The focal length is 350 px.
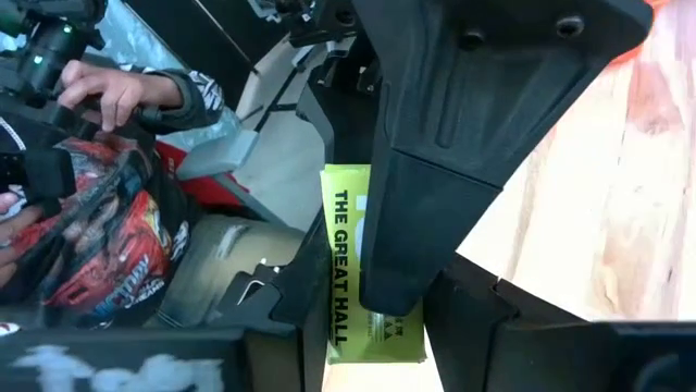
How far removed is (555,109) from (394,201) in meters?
0.031

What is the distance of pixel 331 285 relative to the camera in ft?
0.299

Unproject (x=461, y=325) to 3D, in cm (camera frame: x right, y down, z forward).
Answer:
(2.3, 2.7, 7.2)

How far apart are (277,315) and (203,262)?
687 millimetres

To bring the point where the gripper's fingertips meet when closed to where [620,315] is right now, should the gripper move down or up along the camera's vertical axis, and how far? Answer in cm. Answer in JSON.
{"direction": "down", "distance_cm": 5.5}

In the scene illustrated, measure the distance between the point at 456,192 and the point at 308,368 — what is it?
0.043 metres

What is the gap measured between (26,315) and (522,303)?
75.3cm

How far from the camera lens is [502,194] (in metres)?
0.293

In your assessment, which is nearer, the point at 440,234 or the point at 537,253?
the point at 440,234

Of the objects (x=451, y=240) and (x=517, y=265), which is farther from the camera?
(x=517, y=265)

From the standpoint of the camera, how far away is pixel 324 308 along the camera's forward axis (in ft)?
0.272

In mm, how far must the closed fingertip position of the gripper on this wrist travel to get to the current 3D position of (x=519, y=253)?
193

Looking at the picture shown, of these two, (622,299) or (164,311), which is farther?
(164,311)

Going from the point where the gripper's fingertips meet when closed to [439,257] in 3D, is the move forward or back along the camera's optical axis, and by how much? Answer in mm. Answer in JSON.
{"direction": "back", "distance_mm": 35}

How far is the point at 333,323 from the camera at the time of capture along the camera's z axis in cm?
9.2

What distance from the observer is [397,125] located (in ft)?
0.203

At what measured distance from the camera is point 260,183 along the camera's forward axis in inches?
76.18

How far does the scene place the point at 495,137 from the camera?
0.060 meters

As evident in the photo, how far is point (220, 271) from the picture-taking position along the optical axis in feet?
2.175

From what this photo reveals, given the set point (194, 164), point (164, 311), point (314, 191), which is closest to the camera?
point (164, 311)

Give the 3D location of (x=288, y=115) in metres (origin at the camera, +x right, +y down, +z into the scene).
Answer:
(-0.354, -0.469, 2.145)

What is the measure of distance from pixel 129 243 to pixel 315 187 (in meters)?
1.037

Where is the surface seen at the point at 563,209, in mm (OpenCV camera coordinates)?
(160, 12, 261)

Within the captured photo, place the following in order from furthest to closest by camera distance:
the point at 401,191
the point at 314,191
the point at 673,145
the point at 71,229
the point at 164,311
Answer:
the point at 314,191, the point at 164,311, the point at 71,229, the point at 673,145, the point at 401,191

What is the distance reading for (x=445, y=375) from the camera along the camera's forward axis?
0.271 ft

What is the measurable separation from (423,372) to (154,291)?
0.612m

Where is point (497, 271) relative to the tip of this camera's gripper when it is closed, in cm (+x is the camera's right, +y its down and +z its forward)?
(10.0, 3.9, 15.3)
